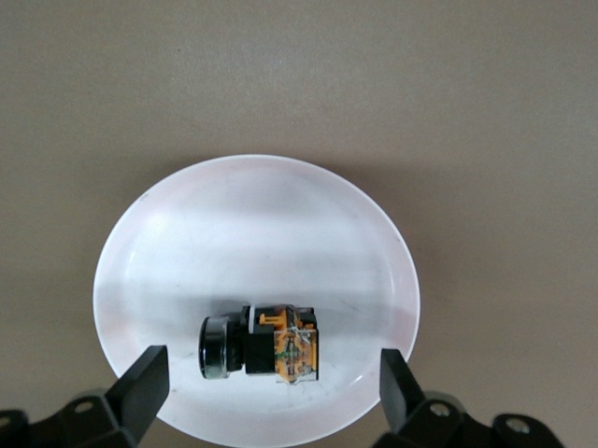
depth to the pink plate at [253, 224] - 8.3 in
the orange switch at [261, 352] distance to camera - 7.9 in
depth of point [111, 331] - 8.2 in
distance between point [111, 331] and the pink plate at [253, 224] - 4.1 in
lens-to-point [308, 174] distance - 7.5 in
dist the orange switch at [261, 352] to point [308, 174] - 4.0 in
